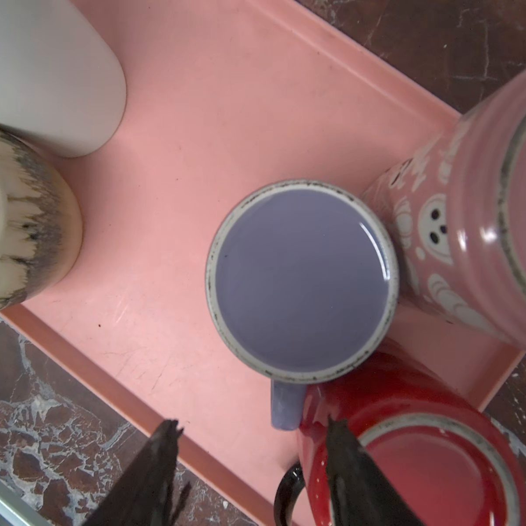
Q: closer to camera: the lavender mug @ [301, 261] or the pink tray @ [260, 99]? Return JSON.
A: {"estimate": "lavender mug"}
